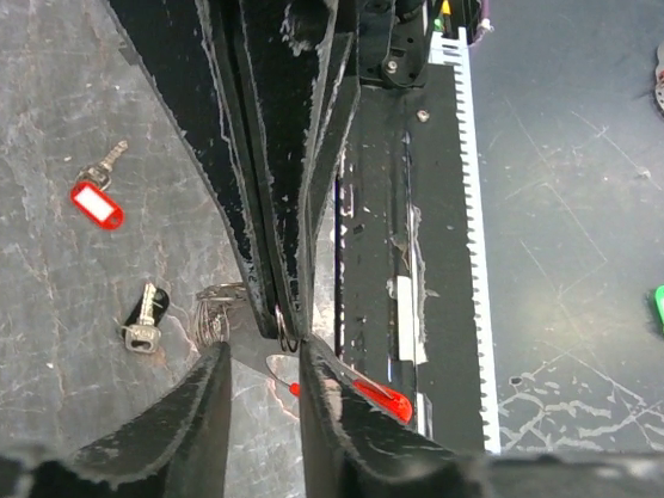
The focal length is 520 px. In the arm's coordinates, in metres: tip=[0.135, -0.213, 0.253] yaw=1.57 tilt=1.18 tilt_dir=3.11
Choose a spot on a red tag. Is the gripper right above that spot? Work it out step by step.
Red tag: pixel (91, 200)
Spot straight below the gripper: (262, 352)
Error right in the picture ~ -0.119 m
Error up in the picture ~ 0.163 m
Picture right, in the arm's axes = (cos(yaw), sin(yaw)) = (cos(1.57), sin(1.57)) = (0.001, 1.000)
Picture up, in the arm's axes = (-sin(yaw), cos(yaw)) = (-1.000, 0.001)
Move = error right * picture right + error up * picture up = -0.119 * (0.001, 1.000) + 0.163 * (-1.000, 0.001) = (-0.163, -0.119) m
New position = tip + move = (0.135, -0.213) + (-0.163, -0.119) = (-0.028, -0.332) m
Distance to move = sqrt((-0.163)**2 + (-0.119)**2) = 0.202 m
Lined up (within 0.02 m)? 0.202 >= 0.02, so no
